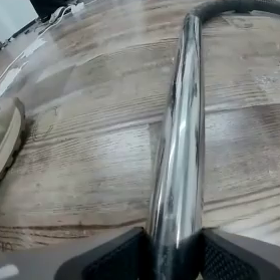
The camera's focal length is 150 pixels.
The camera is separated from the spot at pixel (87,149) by 201 millimetres.
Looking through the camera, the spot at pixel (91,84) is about 269 millimetres away.
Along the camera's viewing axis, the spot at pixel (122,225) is 147 millimetres out.
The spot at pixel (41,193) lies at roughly 191 millimetres from the camera.
